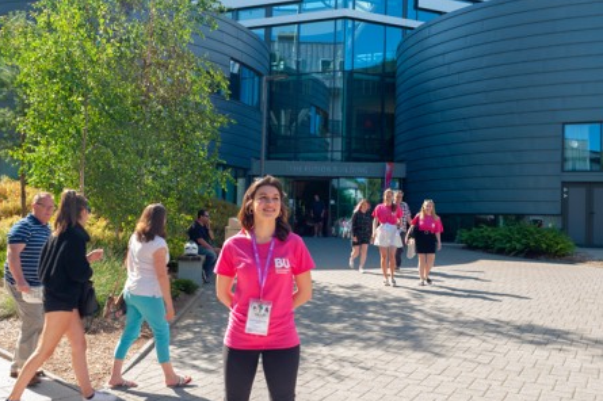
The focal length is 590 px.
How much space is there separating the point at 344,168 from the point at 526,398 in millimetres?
25866

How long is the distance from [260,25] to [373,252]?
17186mm

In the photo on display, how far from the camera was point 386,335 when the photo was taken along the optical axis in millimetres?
7843

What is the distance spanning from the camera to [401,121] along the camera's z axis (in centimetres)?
3117

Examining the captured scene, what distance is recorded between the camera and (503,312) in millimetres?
9603

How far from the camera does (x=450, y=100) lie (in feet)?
89.3

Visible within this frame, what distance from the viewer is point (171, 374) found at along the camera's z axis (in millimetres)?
5617

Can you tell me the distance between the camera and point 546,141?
24548mm

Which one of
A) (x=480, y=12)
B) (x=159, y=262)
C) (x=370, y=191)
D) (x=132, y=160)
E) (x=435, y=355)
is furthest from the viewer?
(x=370, y=191)

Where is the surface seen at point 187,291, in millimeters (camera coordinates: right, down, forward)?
(-2033, 1629, 10389)

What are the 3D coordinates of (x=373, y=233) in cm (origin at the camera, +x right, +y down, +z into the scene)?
(158, 74, 1321)

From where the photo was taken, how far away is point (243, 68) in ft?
98.3

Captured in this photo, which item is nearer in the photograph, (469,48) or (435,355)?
(435,355)

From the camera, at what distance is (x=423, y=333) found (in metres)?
7.94

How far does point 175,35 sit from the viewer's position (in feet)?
39.6

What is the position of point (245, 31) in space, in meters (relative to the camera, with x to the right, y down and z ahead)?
(-2.85, -8.54, 29.90)

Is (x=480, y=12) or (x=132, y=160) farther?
(x=480, y=12)

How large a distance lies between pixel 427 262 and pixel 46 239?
8.62 m

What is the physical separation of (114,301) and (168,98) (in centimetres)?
602

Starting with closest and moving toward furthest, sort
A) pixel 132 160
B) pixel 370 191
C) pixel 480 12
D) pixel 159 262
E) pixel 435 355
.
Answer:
pixel 159 262
pixel 435 355
pixel 132 160
pixel 480 12
pixel 370 191

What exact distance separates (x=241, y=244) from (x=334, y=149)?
92.4ft

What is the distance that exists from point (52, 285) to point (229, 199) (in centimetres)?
2599
